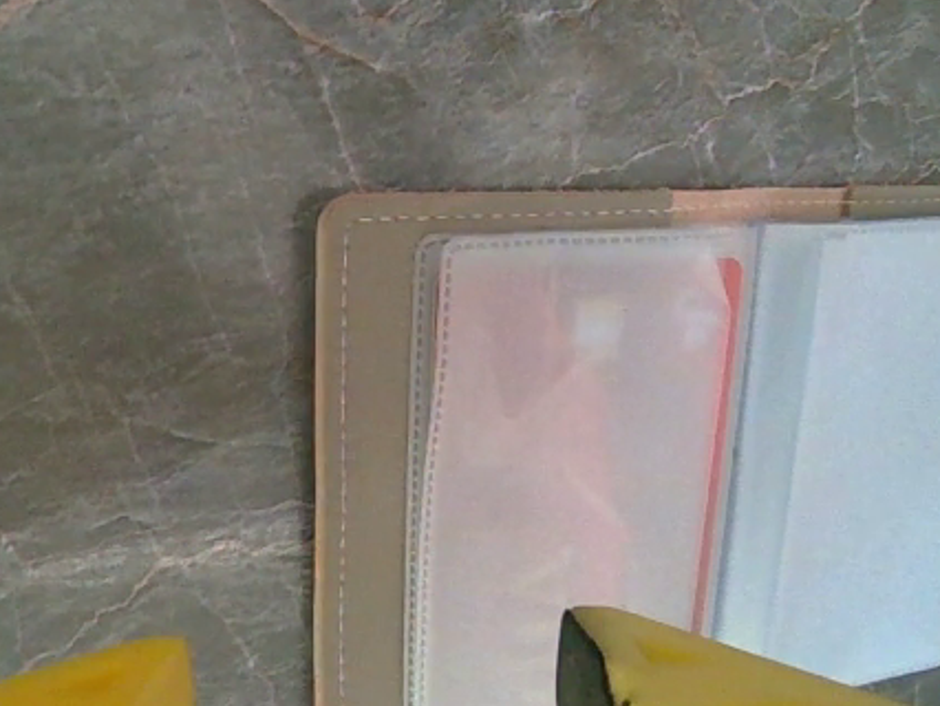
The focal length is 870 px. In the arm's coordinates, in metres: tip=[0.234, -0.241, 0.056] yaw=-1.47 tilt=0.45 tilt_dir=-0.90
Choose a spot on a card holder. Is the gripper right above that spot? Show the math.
Card holder: at (374, 532)
Spot straight below the gripper: (265, 501)
Offset right in the picture ~ 0.016 m
Offset up in the picture ~ -0.005 m
Picture right, in the arm's axes = (cos(yaw), sin(yaw)) = (cos(-1.47), sin(-1.47)) = (0.101, -0.995)
Picture up, in the arm's axes = (-sin(yaw), cos(yaw)) = (0.995, 0.101)
Move = offset right * picture right + offset up * picture up = 0.016 * (0.101, -0.995) + (-0.005) * (0.995, 0.101) = (-0.003, -0.016) m
Goal = tip + move = (0.234, -0.241) + (-0.003, -0.016) = (0.231, -0.257) m
Distance to move = sqrt((-0.003)**2 + (-0.016)**2) = 0.016 m
Lined up (within 0.02 m)? 0.016 < 0.02, so yes
